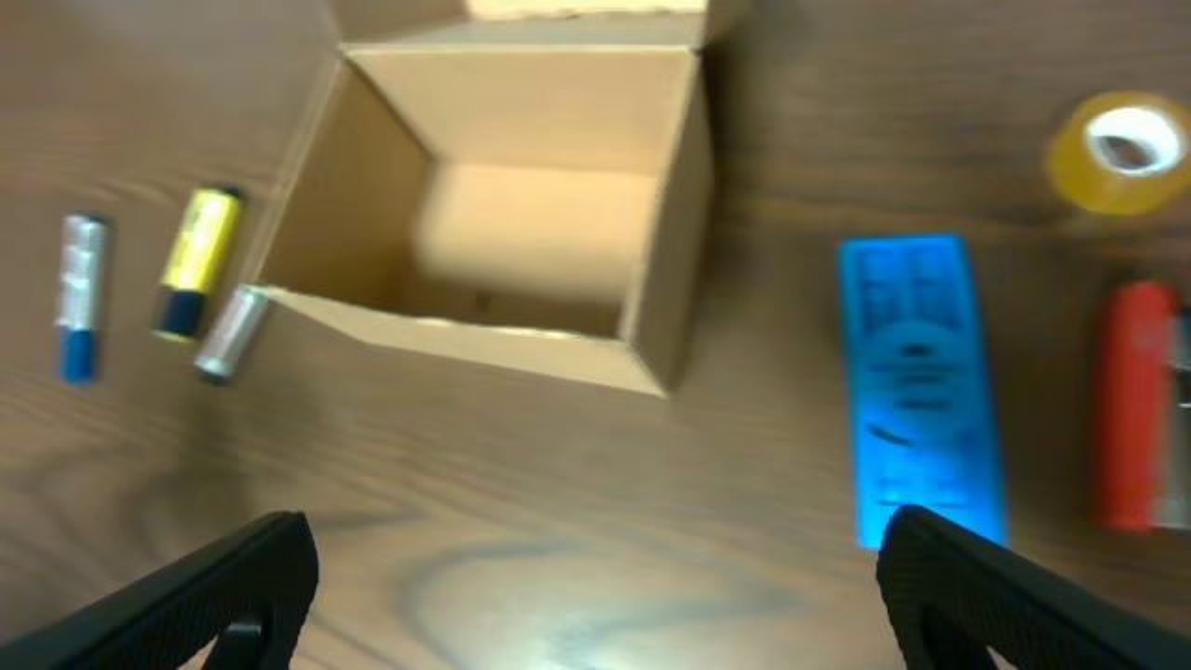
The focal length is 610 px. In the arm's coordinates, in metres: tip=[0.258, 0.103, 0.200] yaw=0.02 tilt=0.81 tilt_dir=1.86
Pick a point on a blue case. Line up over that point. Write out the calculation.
Blue case: at (923, 421)
Spot straight below the gripper: (711, 551)
Error right in the image ~ 0.095 m
Error up in the image ~ 0.053 m
Image right, in the arm's axes = (cos(yaw), sin(yaw)) = (cos(0.02), sin(0.02)) = (1.000, 0.020)
Image up, in the arm's axes = (-sin(yaw), cos(yaw)) = (-0.020, 1.000)
Move = error right * image right + error up * image up = 0.095 * (1.000, 0.020) + 0.053 * (-0.020, 1.000) = (0.094, 0.055) m
New position = tip + move = (0.258, 0.103) + (0.094, 0.055) = (0.352, 0.158) m
Distance to move = sqrt(0.094**2 + 0.055**2) = 0.109 m
Already lined up (within 0.02 m)? 0.109 >= 0.02, so no
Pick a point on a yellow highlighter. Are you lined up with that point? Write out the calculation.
Yellow highlighter: at (213, 211)
Spot straight below the gripper: (711, 551)
Error right in the image ~ -0.338 m
Error up in the image ~ 0.226 m
Image right, in the arm's axes = (cos(yaw), sin(yaw)) = (cos(0.02), sin(0.02)) = (1.000, 0.020)
Image up, in the arm's axes = (-sin(yaw), cos(yaw)) = (-0.020, 1.000)
Move = error right * image right + error up * image up = -0.338 * (1.000, 0.020) + 0.226 * (-0.020, 1.000) = (-0.343, 0.219) m
New position = tip + move = (0.258, 0.103) + (-0.343, 0.219) = (-0.085, 0.322) m
Distance to move = sqrt((-0.343)**2 + 0.219**2) = 0.407 m
Lined up (within 0.02 m)? 0.407 >= 0.02, so no
